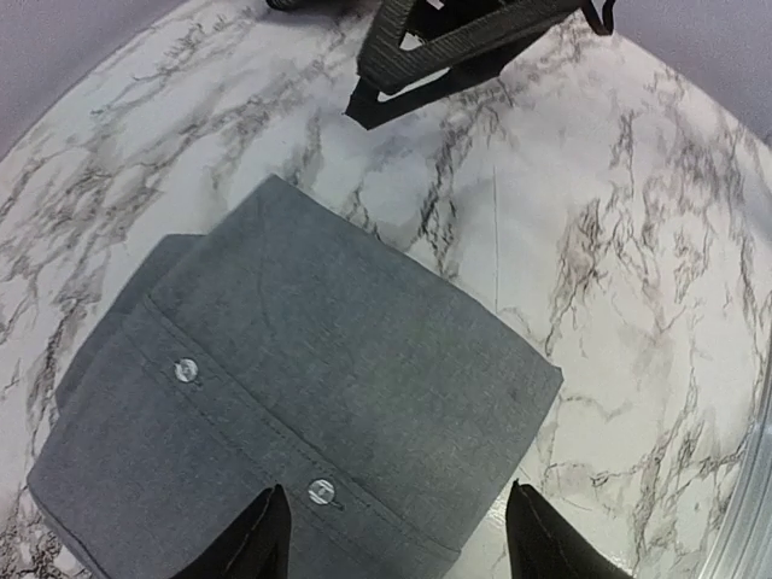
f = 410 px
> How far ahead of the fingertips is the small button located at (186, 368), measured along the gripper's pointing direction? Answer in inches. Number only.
3.6
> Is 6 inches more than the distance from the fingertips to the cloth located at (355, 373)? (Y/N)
Y
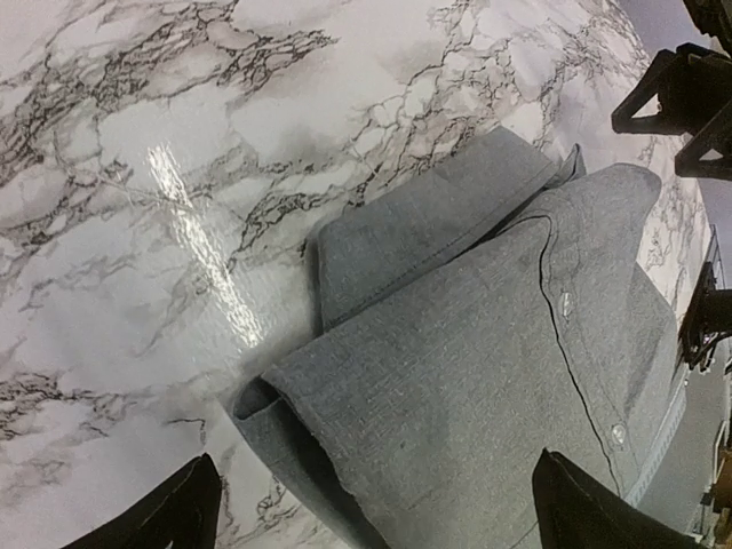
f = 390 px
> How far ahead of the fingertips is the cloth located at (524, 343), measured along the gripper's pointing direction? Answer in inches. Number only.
2.8
